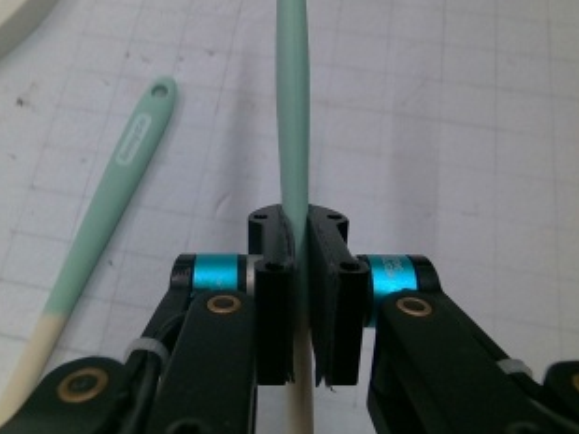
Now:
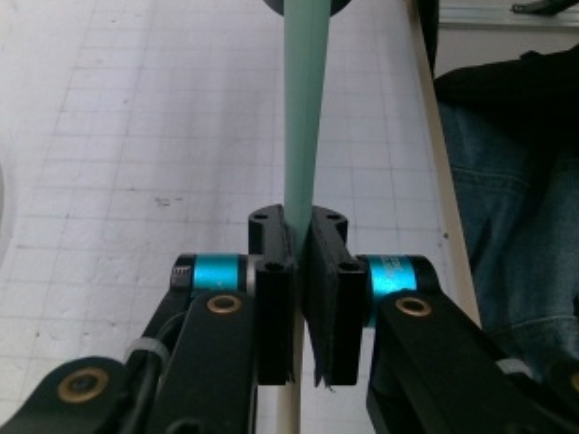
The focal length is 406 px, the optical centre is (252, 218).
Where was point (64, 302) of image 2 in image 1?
[155, 27]
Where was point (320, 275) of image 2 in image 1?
on the gripper
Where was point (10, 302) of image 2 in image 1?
[96, 21]
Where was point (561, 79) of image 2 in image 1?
out of view
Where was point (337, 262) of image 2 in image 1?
on the gripper
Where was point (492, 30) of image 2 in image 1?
out of view
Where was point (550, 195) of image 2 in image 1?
out of view
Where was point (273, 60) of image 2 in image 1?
out of view
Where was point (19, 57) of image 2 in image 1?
out of view
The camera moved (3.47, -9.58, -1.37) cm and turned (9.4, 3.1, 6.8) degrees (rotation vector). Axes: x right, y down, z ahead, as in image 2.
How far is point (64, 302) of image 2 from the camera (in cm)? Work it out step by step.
Match in image 1: (155, 27)
Lens distortion: small
Without the rotation = (155, 27) rotated by (-9.4, -3.1, -6.8) degrees = (121, 114)
Disparity in y = 114 − 302 = -188 px
Pixels from centre = 114 − 218 = -104 px
Depth = (focal length × move down − pixels from centre × move ahead) / disparity = (406 × (-9.58) − (-104) × (-1.37)) / (-188) = (-3889.48 − 142.48) / (-188) = -4031.96 / (-188) = 21.4 cm
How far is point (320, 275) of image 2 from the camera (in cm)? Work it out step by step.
Match in image 1: it moves with the camera, so can't triangulate
Depth ≈ 9.0 cm
